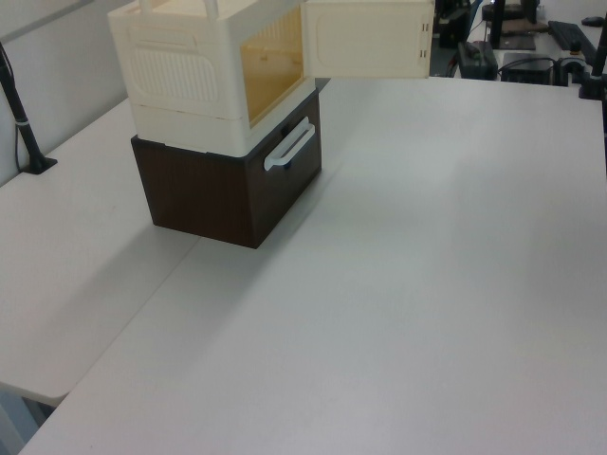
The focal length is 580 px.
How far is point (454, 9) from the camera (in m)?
1.125
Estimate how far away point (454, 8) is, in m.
1.125
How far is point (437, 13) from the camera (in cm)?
119.3
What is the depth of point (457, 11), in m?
1.127
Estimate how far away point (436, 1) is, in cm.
118.7
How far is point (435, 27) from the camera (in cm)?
120.0
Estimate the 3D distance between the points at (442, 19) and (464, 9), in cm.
6.6
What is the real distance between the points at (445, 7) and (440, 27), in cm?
4.7
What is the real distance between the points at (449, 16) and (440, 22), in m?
0.041
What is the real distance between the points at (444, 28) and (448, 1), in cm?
6.2
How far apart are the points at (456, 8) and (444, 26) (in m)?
0.072
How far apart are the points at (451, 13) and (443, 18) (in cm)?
4.0
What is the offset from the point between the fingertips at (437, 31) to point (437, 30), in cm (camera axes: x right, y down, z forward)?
-0.3, 0.2, -1.2
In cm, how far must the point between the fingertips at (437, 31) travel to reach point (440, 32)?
1.4
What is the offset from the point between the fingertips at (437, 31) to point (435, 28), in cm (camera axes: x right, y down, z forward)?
-0.7, -0.1, -1.4
